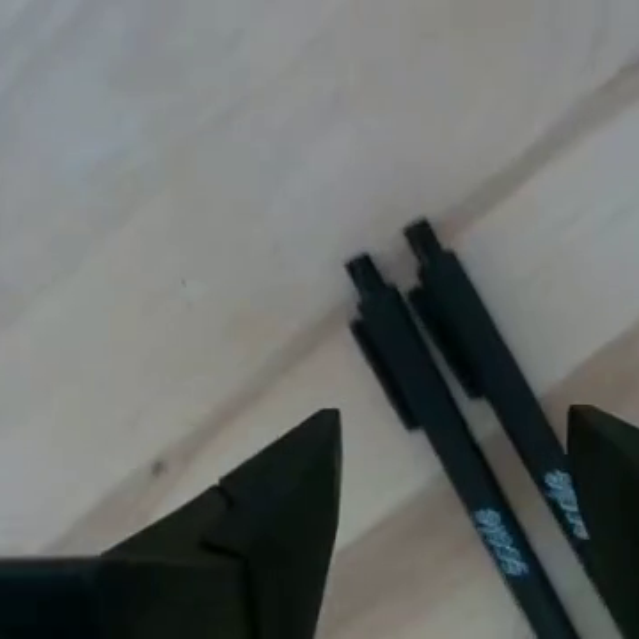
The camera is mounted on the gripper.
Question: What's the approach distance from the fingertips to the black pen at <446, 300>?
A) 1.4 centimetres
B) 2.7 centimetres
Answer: B

